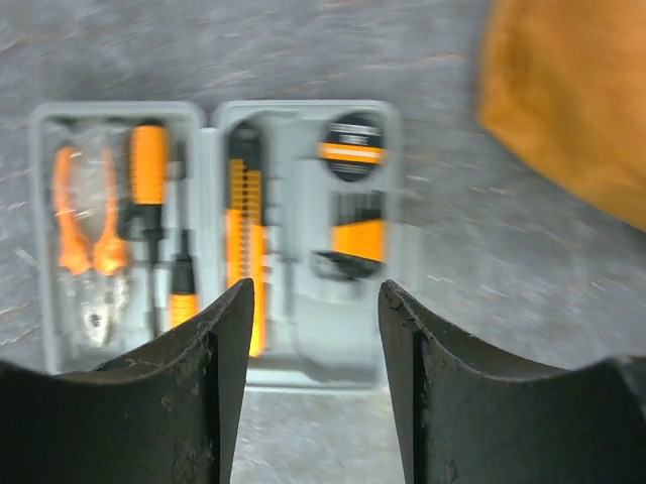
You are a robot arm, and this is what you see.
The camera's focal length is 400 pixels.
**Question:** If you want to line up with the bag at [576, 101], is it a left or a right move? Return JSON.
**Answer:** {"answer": "right"}

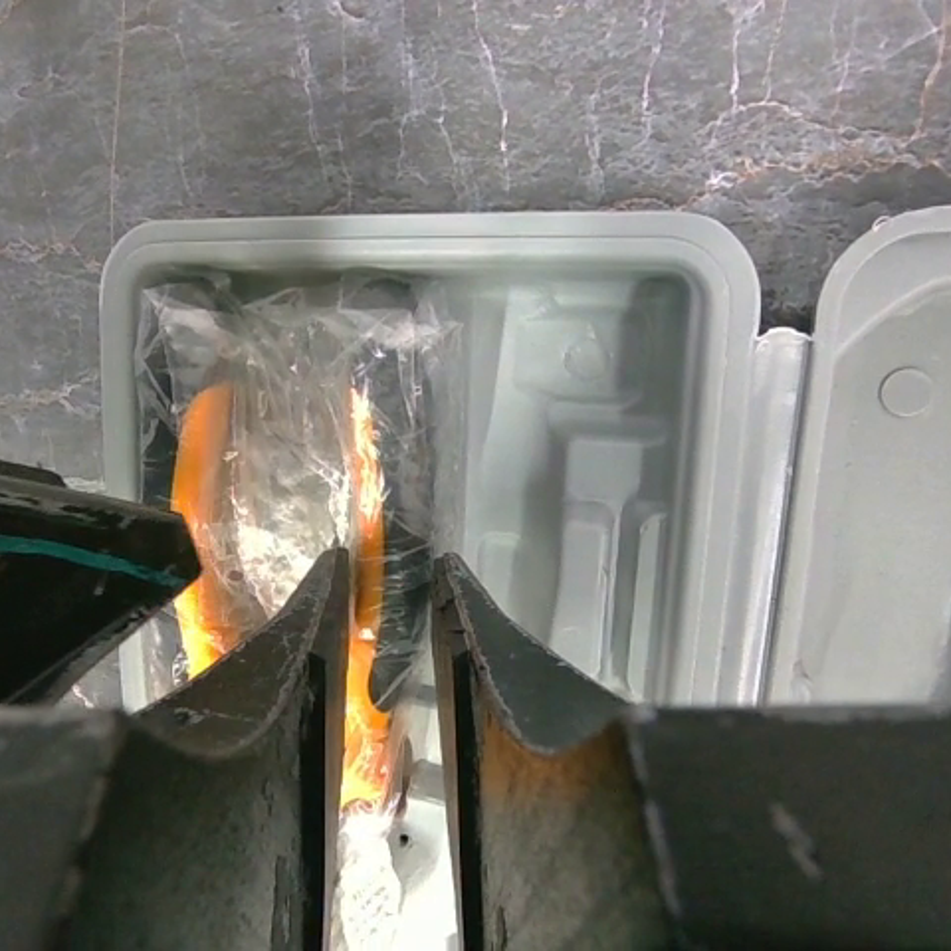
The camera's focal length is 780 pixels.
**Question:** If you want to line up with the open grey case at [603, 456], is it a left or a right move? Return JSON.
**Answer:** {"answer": "right"}

